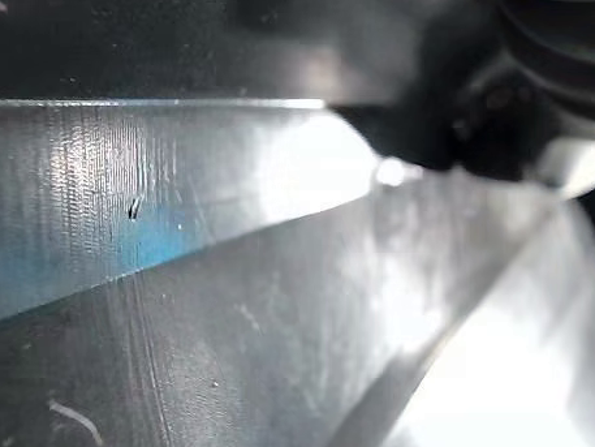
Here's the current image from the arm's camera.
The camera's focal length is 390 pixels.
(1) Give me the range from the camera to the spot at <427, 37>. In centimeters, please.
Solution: The spot at <427, 37> sits about 15.0 centimeters away.
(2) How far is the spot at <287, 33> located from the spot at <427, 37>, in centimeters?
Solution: approx 6.3 centimeters
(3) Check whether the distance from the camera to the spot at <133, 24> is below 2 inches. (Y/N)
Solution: N
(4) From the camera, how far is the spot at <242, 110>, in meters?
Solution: Close to 0.134 meters.
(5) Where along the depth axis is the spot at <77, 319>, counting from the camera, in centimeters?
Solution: 8.9 centimeters or so.
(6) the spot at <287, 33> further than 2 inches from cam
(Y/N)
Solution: Y
